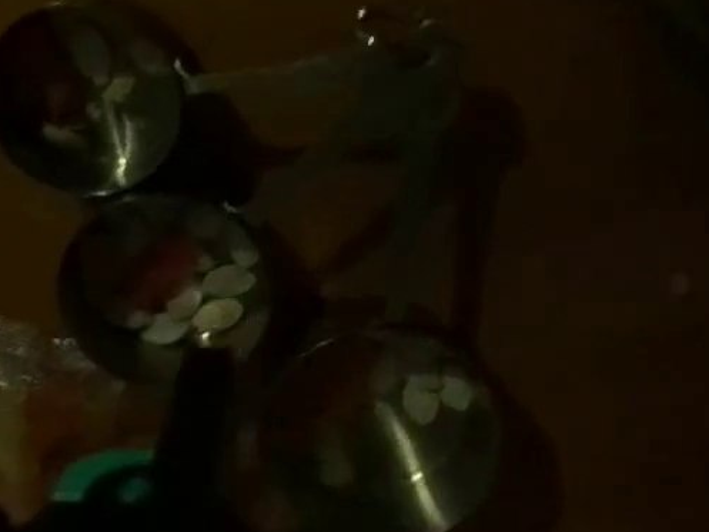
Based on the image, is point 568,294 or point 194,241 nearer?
point 194,241

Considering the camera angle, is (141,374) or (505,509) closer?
(141,374)

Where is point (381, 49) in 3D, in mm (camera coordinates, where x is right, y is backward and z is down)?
(8, -312, -65)

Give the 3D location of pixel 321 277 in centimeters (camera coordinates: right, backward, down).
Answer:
(-1.2, -38.1, 0.4)

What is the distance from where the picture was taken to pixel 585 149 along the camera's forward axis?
368 millimetres

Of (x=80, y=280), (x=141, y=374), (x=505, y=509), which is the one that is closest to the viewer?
(x=80, y=280)

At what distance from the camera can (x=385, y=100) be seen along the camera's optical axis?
32.2cm

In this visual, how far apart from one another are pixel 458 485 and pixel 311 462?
5.6 centimetres

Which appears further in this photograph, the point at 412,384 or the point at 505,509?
the point at 505,509

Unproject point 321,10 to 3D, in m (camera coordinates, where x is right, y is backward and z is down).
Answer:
(-0.011, -0.341, -0.084)

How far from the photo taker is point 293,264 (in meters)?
0.378

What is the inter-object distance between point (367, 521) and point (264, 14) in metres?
0.181

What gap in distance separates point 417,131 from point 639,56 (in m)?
0.086

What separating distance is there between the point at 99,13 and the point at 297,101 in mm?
71

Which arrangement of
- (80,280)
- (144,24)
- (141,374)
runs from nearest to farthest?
1. (144,24)
2. (80,280)
3. (141,374)

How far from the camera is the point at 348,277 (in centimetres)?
38.2

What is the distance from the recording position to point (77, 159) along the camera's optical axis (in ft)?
1.130

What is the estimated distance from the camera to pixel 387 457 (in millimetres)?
401

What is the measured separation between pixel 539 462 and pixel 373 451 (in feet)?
0.230

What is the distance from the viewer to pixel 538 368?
40.3 centimetres

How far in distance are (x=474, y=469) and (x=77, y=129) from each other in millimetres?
182

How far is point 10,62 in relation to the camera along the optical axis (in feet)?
1.056

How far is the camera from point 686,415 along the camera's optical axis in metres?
0.417
